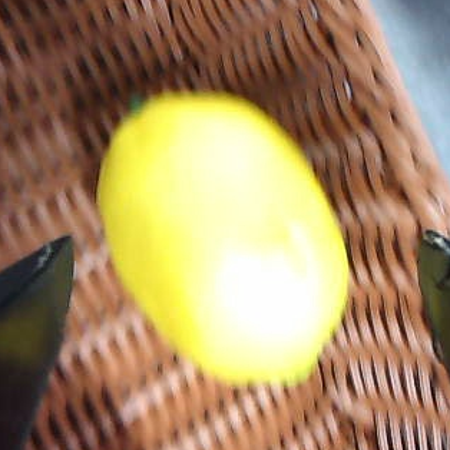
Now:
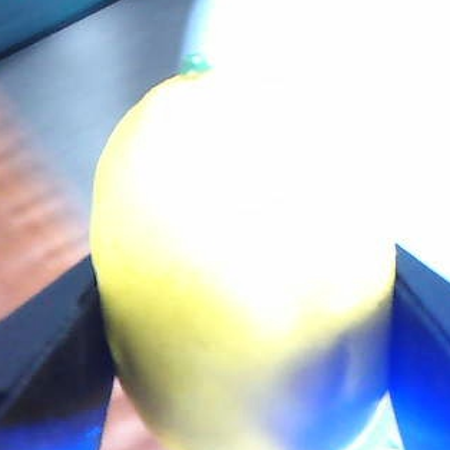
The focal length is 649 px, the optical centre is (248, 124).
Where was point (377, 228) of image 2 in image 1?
moved
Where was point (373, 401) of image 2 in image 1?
moved
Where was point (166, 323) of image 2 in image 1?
moved
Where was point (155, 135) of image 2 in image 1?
moved
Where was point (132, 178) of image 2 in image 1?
moved
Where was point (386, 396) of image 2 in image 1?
moved
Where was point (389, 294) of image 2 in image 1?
moved
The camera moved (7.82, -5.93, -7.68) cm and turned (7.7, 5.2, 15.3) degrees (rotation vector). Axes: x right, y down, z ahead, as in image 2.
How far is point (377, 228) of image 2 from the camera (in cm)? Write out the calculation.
Match in image 1: it moved, so can't triangulate
Depth by eye ≈ 10.6 cm
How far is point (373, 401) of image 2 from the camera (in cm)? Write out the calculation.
Match in image 1: it moved, so can't triangulate
Depth by eye ≈ 11.2 cm
